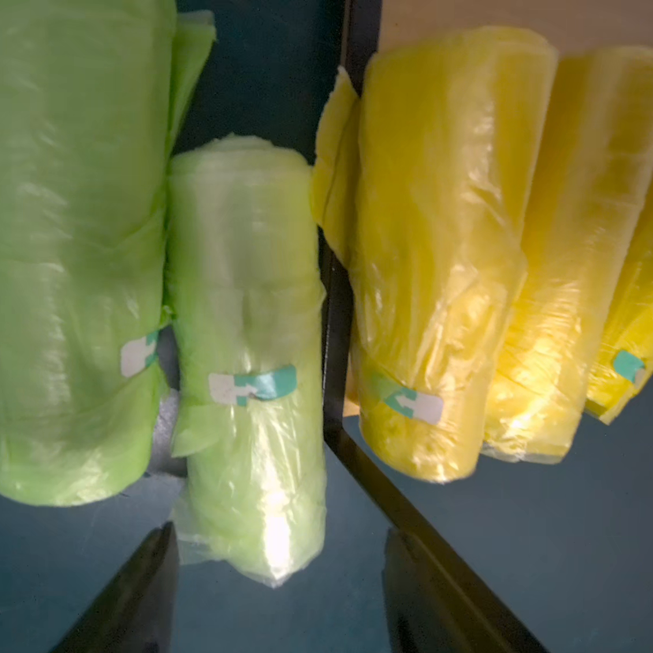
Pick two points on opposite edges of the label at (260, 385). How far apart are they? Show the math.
True size ≈ 2.7 cm
Edge pixels: (210, 391), (296, 382)
Apparent size = √((296 − 210)² + (391 − 382)²) = 86 px
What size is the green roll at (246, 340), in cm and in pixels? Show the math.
True size ≈ 13.8 cm
Edge pixels: (240, 137), (254, 578)
Apparent size = √((254 − 240)² + (578 − 137)²) = 441 px
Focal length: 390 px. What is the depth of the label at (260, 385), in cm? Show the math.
Depth = focal length × true size ÷ apparent size = 390 × 2.7 ÷ 86 = 12.2 cm
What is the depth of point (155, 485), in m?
0.173
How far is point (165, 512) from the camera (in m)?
0.179
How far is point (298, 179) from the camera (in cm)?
11.1
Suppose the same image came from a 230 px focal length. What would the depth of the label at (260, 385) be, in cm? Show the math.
Depth = focal length × true size ÷ apparent size = 230 × 2.7 ÷ 86 = 7.2 cm
